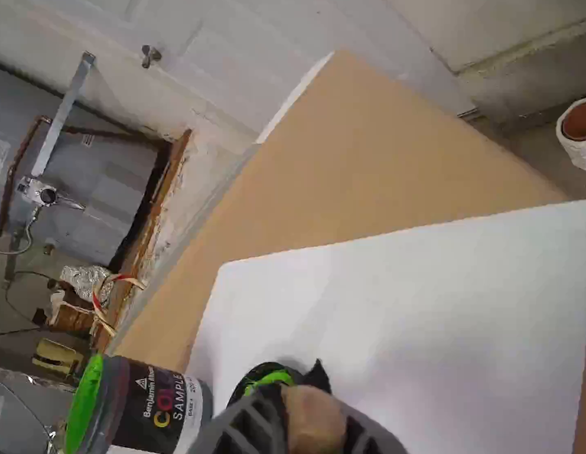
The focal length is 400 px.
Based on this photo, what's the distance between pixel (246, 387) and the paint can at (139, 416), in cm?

It's about 6.9 cm.

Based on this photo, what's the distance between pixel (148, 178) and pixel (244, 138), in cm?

It's about 44.4 cm.

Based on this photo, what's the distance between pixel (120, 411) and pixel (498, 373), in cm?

It's about 20.2 cm.

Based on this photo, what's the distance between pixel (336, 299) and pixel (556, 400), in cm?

It's about 11.5 cm.

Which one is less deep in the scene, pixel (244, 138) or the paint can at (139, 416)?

The paint can at (139, 416), it seems.

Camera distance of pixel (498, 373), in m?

It's about 0.121 m away.

